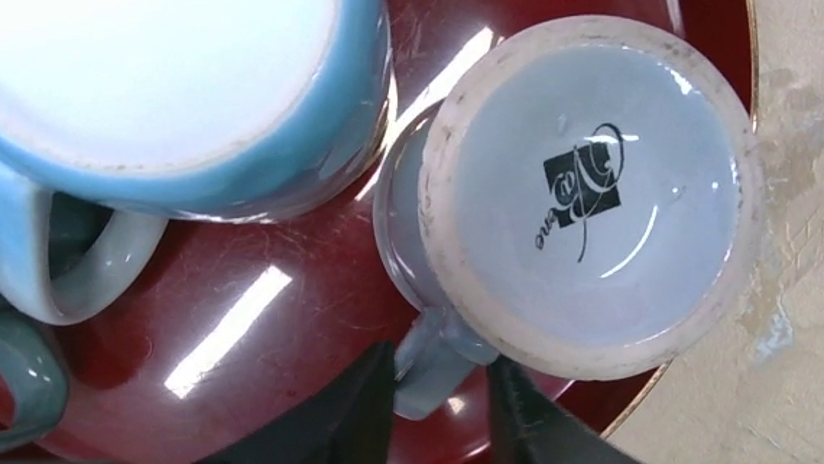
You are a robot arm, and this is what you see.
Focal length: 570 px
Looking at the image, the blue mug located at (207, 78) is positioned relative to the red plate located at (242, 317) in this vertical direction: up.
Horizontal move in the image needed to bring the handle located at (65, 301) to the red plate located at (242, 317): right.
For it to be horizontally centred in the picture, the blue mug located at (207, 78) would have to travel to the right.
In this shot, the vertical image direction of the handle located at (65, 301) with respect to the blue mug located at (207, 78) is down.
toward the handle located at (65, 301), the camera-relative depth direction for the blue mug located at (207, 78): farther
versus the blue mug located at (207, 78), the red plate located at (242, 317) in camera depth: farther
